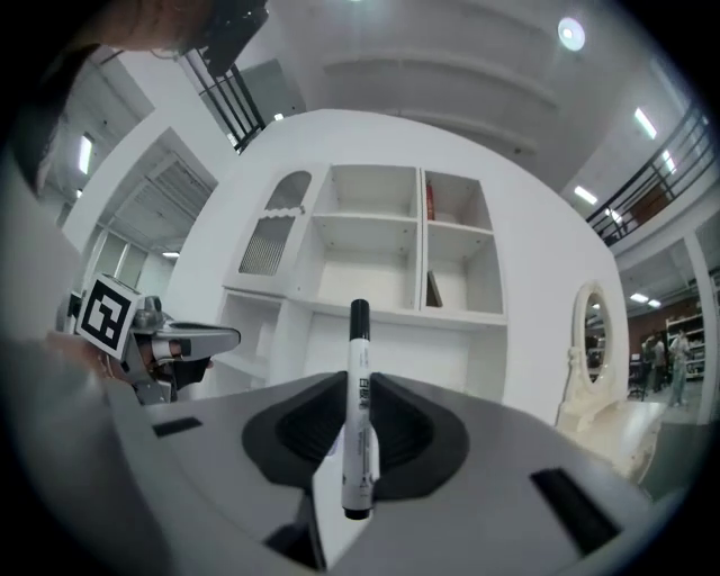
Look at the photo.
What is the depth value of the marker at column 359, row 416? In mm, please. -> Around 94 mm
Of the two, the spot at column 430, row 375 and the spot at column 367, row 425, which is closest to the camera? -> The spot at column 367, row 425
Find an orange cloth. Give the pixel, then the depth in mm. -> I don't see the orange cloth anywhere in the frame.
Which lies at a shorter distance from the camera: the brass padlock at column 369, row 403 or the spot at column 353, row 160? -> There isn't a brass padlock in this view.
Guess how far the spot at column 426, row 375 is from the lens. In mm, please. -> Around 617 mm
